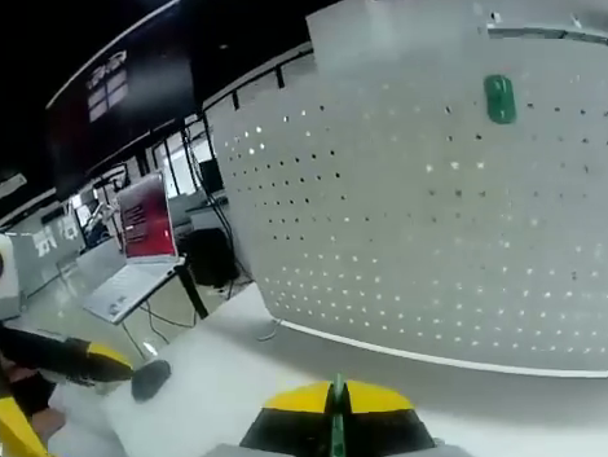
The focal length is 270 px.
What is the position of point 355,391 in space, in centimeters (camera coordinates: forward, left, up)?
(9.1, -1.9, -6.3)

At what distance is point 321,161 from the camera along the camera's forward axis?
304mm

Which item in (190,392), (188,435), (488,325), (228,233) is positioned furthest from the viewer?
(228,233)

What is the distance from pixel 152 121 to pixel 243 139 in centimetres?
34.2

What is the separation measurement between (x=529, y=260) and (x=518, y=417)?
0.181 m

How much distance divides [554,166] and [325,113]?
0.762 ft

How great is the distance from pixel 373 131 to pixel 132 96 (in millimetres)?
600

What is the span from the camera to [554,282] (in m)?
0.181

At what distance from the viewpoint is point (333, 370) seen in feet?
1.158

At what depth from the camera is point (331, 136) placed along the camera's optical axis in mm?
284

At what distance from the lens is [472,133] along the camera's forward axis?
19.4 centimetres

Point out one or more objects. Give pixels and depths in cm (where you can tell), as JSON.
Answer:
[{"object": "green hook", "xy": [338, 417]}, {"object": "white pegboard", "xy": [459, 233], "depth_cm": 23.5}]

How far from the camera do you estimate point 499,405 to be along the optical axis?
0.203 m

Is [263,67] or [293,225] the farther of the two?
[263,67]

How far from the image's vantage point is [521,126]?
0.163m

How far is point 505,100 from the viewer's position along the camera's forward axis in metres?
0.164

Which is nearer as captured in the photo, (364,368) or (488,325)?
(488,325)

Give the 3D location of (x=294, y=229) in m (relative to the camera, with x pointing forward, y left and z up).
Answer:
(0.373, 0.013, -0.002)
